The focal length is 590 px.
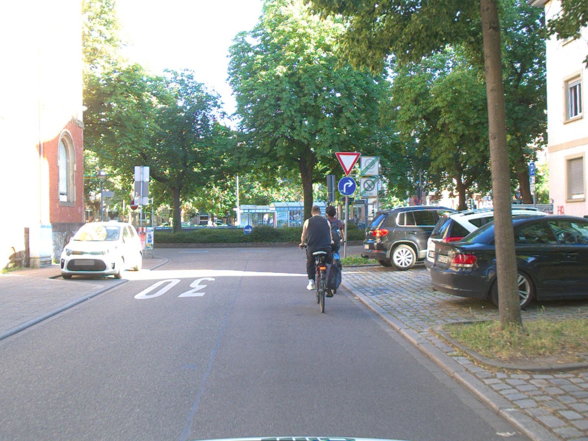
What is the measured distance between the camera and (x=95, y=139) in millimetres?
28932

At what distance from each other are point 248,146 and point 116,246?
1957 centimetres

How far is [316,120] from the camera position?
109ft

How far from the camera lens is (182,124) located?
35.9 meters

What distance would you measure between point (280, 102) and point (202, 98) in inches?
263

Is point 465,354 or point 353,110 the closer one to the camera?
point 465,354

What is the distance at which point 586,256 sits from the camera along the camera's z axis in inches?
362

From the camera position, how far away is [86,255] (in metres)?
15.6

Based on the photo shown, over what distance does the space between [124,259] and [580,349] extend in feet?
41.9

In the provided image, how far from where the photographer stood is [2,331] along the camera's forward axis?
8.45 m

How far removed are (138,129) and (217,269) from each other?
46.8 feet

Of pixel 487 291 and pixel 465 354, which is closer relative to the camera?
pixel 465 354

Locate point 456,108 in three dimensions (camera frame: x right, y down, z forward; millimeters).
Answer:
(8071, -5294, 29722)

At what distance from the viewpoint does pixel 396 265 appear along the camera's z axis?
53.2 ft

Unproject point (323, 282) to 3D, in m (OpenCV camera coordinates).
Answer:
(0.49, 1.00, 10.04)

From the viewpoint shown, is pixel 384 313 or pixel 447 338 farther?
pixel 384 313

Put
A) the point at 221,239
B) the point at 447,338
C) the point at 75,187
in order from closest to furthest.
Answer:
the point at 447,338
the point at 75,187
the point at 221,239

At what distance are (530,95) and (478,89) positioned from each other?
6427mm

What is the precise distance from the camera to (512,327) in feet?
22.3

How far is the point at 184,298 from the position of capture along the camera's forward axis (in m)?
11.5

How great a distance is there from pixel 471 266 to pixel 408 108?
771 inches

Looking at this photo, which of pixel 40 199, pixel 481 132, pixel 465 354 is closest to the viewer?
pixel 465 354

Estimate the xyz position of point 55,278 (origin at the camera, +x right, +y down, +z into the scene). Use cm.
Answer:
(-644, 149, 1584)
